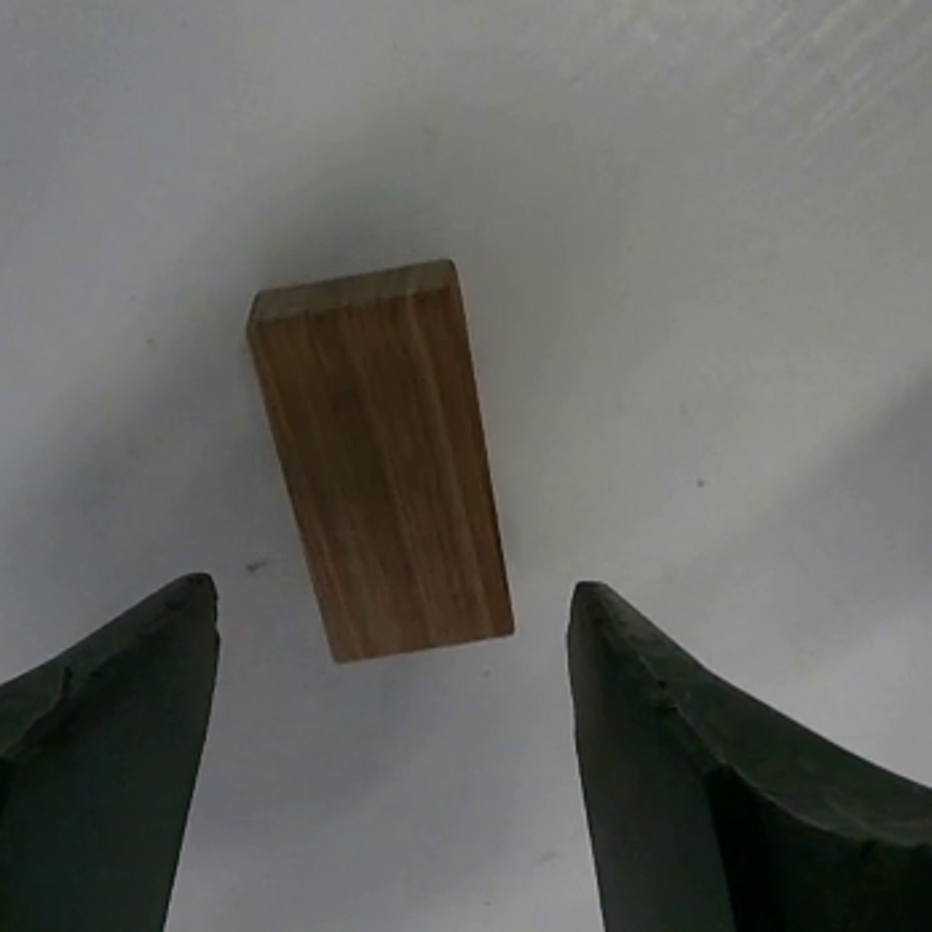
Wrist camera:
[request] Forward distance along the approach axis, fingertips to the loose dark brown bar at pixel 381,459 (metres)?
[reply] ~0.017 m
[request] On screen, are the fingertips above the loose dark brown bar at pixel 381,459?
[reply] no
